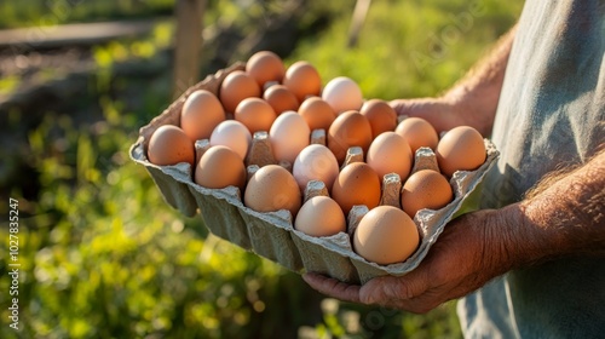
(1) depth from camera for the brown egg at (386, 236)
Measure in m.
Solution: 0.842 metres.
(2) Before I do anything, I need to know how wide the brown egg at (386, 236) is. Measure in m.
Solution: 0.046 metres.
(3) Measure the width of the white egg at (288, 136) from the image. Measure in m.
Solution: 0.041 metres.
